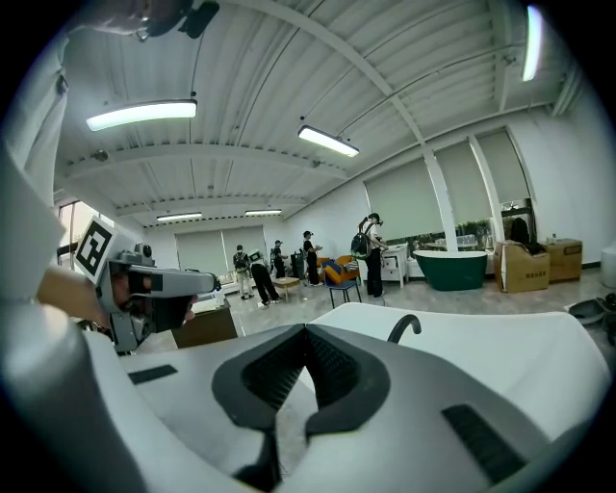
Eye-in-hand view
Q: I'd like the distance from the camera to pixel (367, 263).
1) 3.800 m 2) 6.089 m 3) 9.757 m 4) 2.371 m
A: 4
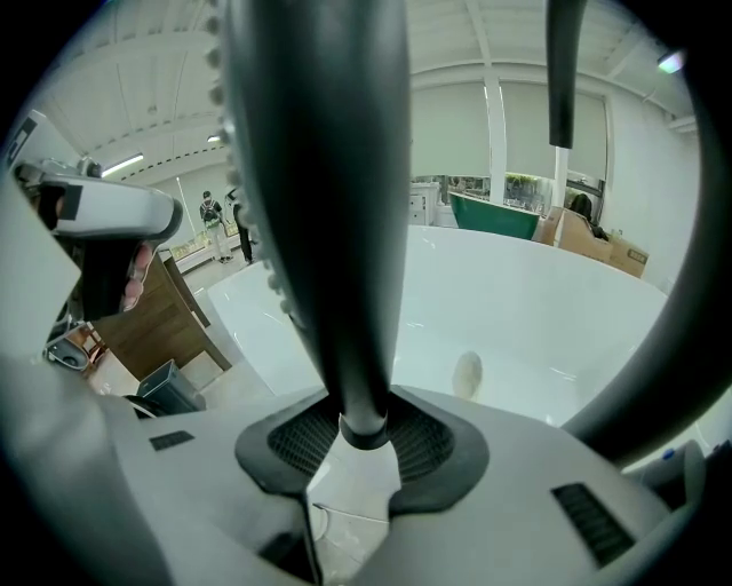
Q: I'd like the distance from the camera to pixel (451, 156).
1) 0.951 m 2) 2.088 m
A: 2
